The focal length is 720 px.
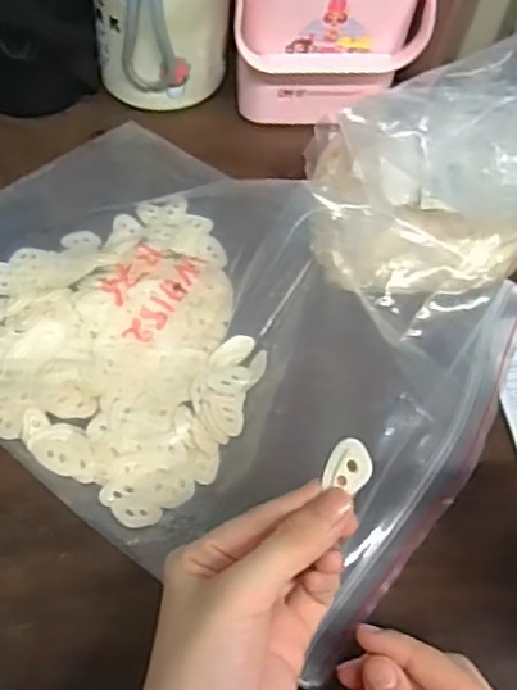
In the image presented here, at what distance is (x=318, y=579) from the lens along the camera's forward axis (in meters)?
0.287

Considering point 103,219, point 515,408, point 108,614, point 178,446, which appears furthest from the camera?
point 103,219

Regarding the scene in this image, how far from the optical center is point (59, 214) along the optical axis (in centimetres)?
48.8

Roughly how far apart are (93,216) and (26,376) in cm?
14.0

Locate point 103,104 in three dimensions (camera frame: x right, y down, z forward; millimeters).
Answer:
(-125, -186, 574)

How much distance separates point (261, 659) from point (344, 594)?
0.079 meters

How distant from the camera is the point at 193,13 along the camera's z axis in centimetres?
51.0

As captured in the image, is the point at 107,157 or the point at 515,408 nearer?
the point at 515,408

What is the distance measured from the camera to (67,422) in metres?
0.388

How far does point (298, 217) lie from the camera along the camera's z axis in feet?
1.381

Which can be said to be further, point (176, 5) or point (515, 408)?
point (176, 5)

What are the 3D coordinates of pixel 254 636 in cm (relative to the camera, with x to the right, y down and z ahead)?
(-0.2, 10.8, 25.8)

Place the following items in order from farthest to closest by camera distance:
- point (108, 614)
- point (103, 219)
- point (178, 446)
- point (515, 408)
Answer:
point (103, 219) → point (515, 408) → point (178, 446) → point (108, 614)

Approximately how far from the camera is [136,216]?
49.8cm

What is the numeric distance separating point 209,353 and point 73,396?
8.3cm

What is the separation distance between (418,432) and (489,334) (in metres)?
0.084

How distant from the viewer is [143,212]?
499 mm

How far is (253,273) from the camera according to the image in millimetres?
438

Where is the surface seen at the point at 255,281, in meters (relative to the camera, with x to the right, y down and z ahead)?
(-0.004, -0.036, 0.437)

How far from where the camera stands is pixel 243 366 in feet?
1.381

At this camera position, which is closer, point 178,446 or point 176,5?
point 178,446

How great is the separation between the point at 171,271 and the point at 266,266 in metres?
0.057

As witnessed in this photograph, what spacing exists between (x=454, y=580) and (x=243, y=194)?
0.825 feet
